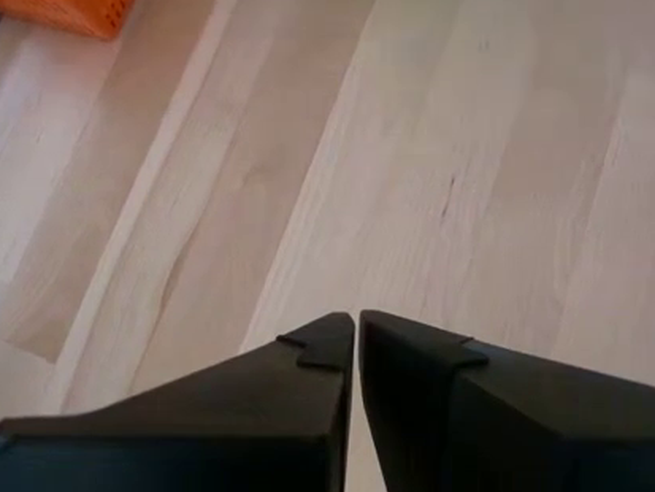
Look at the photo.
Q1. Estimate how far from the lens the spot at pixel 146,132 is.
A1. 350 mm

Q2. Depth reading at the spot at pixel 649,272?
A2. 287 mm

Q3. How far is the spot at pixel 154,78 from where the picture was taken?
A3. 362 mm

Q4. In this picture, how far from the camera is the spot at pixel 448,61?
A4. 342 mm

Q5. So is the spot at pixel 478,67 further from the camera than 600 mm, would you say?
A5. No

Q6. The spot at pixel 552,202 nearer to the lens than the spot at pixel 73,113?
A6. Yes

Q7. Based on this photo, what's the distance between the spot at pixel 154,78 and the spot at pixel 73,113?
A7. 64 mm

